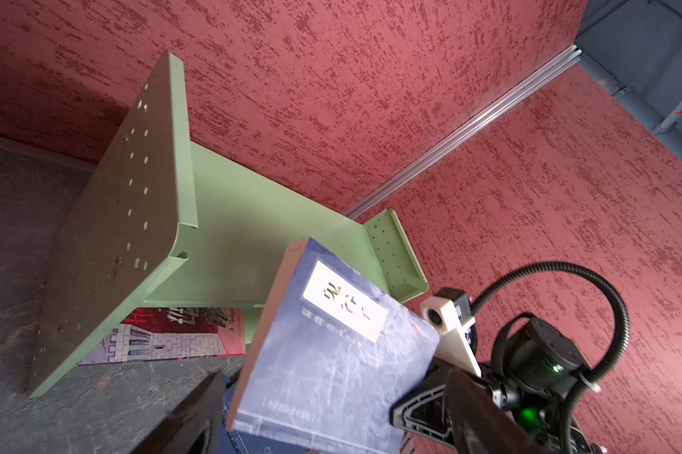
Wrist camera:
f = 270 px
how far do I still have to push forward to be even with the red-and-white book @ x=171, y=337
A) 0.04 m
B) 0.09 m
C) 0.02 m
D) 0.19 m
D
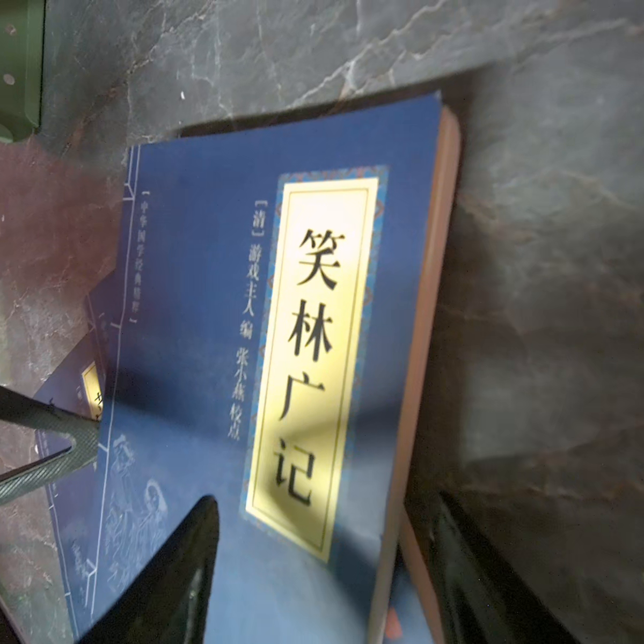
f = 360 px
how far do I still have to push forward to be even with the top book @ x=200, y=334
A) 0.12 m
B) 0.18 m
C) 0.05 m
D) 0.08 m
C
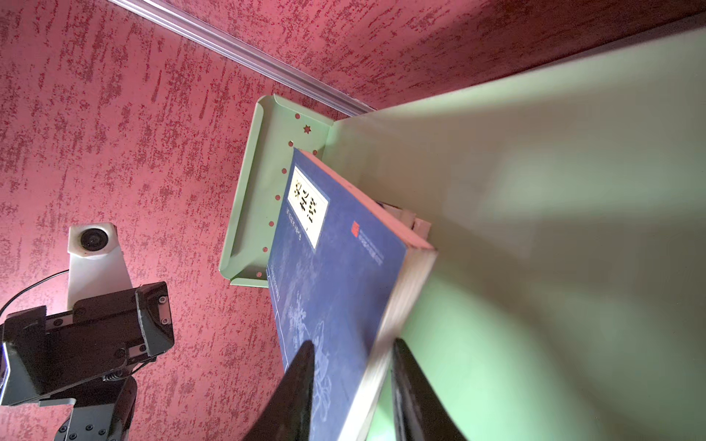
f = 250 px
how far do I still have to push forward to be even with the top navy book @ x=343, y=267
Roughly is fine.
0.03 m
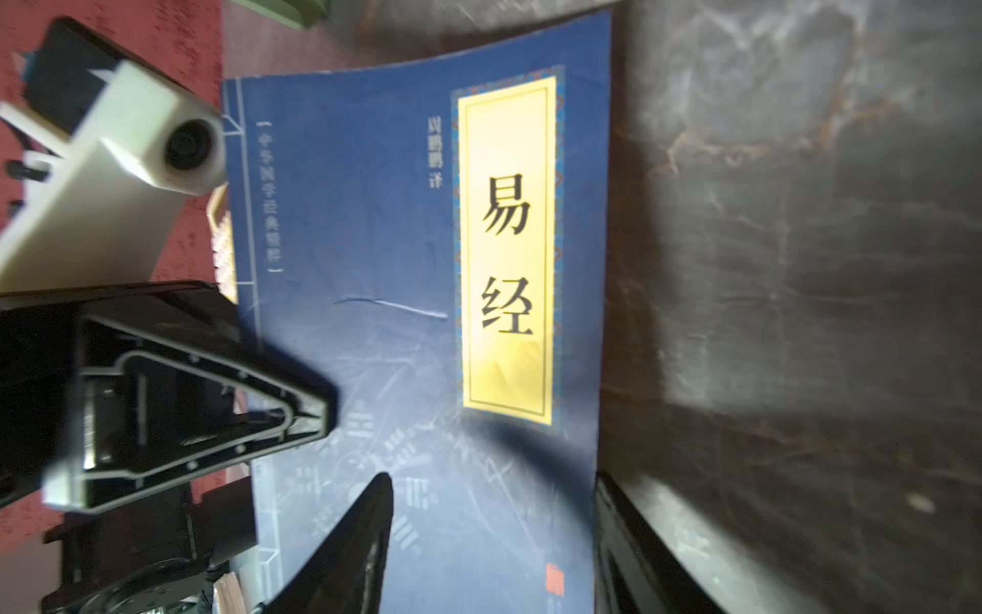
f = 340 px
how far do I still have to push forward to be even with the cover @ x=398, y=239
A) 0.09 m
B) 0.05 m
B
